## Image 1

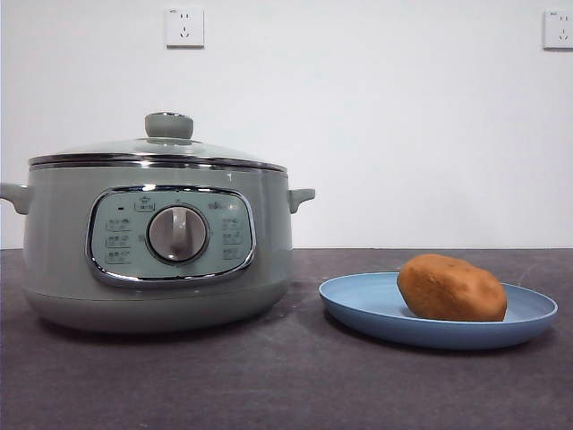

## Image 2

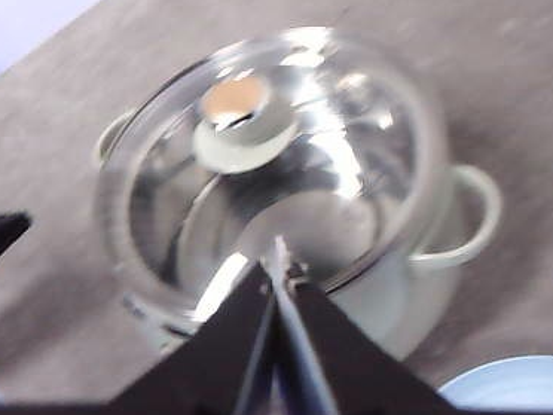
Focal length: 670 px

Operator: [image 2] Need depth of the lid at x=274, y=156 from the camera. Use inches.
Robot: About 15.7 inches
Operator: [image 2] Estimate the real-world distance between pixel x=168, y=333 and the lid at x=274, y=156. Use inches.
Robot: About 4.8 inches
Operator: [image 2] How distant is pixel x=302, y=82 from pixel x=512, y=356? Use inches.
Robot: About 9.5 inches
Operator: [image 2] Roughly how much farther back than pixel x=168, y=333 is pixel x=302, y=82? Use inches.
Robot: About 3.9 inches
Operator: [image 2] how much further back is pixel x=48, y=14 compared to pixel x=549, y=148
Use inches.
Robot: About 36.9 inches
